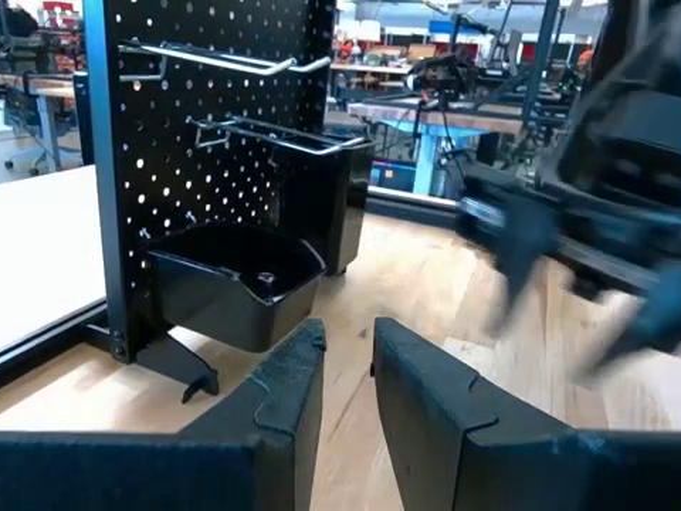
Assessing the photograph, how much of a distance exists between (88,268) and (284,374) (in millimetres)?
513

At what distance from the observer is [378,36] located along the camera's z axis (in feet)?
15.244

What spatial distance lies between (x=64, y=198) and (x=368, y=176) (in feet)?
1.802

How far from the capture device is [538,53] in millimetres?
2157

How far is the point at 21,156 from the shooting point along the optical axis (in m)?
3.707

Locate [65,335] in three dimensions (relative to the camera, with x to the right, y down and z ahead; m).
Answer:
(-0.230, 0.067, 0.367)

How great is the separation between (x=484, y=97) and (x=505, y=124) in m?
0.449

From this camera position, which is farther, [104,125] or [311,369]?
[104,125]

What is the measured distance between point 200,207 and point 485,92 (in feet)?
8.120

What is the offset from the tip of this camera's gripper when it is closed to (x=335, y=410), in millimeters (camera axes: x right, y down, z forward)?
(-7, 93, 225)

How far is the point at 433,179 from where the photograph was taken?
7.786ft

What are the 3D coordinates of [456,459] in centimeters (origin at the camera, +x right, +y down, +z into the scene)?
(1.5, 2.7, 6.2)

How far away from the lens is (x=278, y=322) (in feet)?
0.988

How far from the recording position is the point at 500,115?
2.173 metres

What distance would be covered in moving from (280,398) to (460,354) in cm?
37.7

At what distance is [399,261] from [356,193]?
0.531ft

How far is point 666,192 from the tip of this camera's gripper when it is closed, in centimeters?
21.6

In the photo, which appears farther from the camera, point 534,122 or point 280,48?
point 534,122

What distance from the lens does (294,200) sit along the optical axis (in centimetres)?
46.3

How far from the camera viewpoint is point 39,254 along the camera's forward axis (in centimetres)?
52.6

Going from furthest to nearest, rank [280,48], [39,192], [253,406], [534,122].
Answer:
[534,122], [39,192], [280,48], [253,406]

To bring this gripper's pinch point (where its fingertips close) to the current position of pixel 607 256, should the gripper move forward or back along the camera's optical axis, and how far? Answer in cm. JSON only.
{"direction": "forward", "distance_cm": 15.0}

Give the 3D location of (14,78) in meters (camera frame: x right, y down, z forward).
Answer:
(-2.763, -1.500, 3.700)

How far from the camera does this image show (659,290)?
233 mm

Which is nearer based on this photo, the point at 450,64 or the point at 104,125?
the point at 104,125

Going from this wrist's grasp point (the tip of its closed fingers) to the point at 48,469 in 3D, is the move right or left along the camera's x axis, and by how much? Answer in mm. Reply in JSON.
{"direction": "left", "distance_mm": 25}

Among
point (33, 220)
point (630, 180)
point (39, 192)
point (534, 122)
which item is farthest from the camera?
point (534, 122)
